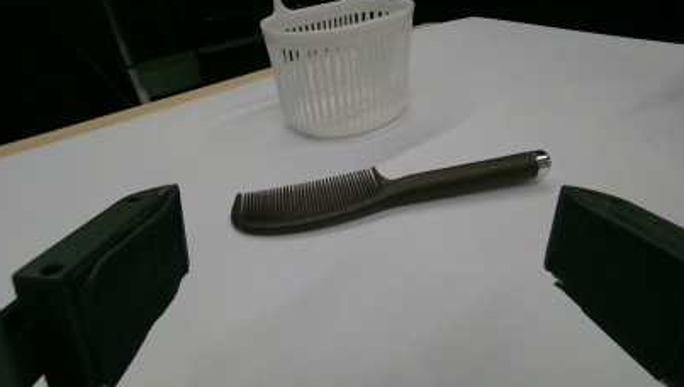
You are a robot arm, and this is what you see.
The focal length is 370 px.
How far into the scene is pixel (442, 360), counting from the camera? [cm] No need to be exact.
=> Approximately 16 cm.
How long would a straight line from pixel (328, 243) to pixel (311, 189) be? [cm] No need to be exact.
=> Approximately 5 cm.
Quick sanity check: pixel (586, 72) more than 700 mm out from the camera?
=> No.
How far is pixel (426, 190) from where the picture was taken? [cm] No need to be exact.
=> Approximately 25 cm.
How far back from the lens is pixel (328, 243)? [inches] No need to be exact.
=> Approximately 9 in.
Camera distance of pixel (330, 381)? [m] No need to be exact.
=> Approximately 0.16 m.
